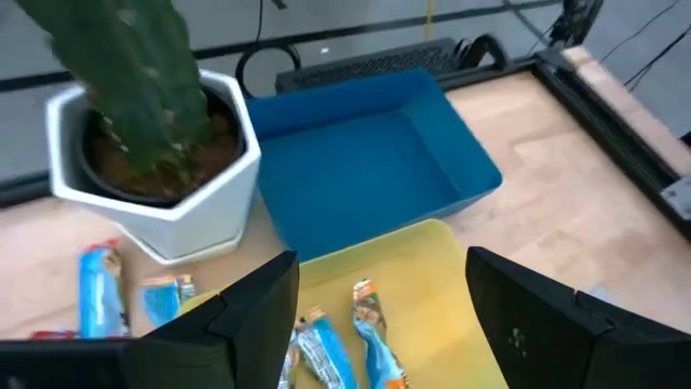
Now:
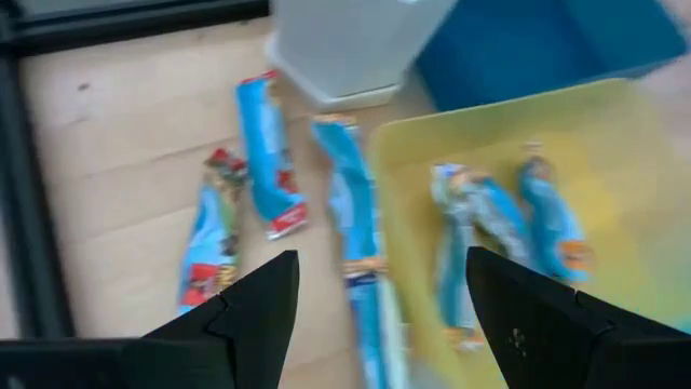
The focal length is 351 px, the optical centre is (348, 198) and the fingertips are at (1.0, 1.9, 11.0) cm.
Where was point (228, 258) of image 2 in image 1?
out of view
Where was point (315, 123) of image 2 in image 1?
[146, 288]
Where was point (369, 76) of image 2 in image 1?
[205, 234]
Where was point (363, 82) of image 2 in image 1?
[200, 240]
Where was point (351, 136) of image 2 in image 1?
[180, 298]
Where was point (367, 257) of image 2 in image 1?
out of view
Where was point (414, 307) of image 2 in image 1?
out of view
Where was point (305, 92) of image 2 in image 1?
[150, 251]
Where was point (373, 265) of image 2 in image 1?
out of view
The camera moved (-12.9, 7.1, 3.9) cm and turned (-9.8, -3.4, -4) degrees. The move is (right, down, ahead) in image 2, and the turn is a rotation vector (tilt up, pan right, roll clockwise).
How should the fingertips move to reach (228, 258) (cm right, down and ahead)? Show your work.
In image 1: out of view, so can't triangulate
Estimated depth: about 23.4 cm
Right of the camera = (x - centre x) * depth / focal length = (228 - 348) * 23.4 / 351 = -8.0 cm
Down from the camera = (y - centre y) * depth / focal length = (258 - 198) * 23.4 / 351 = 4.0 cm
From the fingertips = (right, down, depth) - fingertips = (-8.0, 4.0, 23.4) - (1.0, 1.9, 11.0) = (-9.0, 2.1, 12.4) cm
If I closed now, would that point be between the fingertips? no
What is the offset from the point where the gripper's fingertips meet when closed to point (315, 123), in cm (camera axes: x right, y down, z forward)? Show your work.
In image 1: (146, 288)
Lens distortion: small
Corrected for the turn = (146, 288) rotated by (9.8, 3.4, 4) degrees = (174, 212)
Parallax in x = 174 - 315 = -141 px
Pixels from centre = 174 - 348 = -174 px
Depth = (focal length * move right - pixels from centre * move ahead) / parallax = (351 * (-12.9) - (-174) * 3.9) / (-141) = (-4527.9 - (-678.6)) / (-141) = -3849.3 / (-141) = 27.3 cm
Right of the camera = (x - centre x) * depth / focal length = (315 - 348) * 27.3 / 351 = -2.6 cm
Down from the camera = (y - centre y) * depth / focal length = (123 - 198) * 27.3 / 351 = -5.8 cm
From the fingertips = (right, down, depth) - fingertips = (-2.6, -5.8, 27.3) - (1.0, 1.9, 11.0) = (-3.6, -7.7, 16.3) cm
If I closed now, would that point be between the fingertips? no
